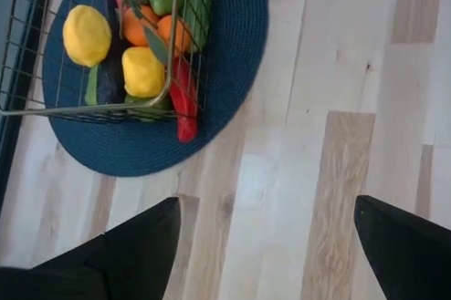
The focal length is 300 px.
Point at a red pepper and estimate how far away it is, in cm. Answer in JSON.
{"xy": [183, 87], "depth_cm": 33.0}
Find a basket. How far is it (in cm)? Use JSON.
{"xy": [11, 102], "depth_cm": 48.4}
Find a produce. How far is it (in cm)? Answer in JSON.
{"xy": [162, 33], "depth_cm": 31.3}
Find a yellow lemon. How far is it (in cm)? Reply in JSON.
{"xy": [142, 67], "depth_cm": 32.0}
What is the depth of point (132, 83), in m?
0.32
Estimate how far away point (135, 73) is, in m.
0.32
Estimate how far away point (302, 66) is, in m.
0.33
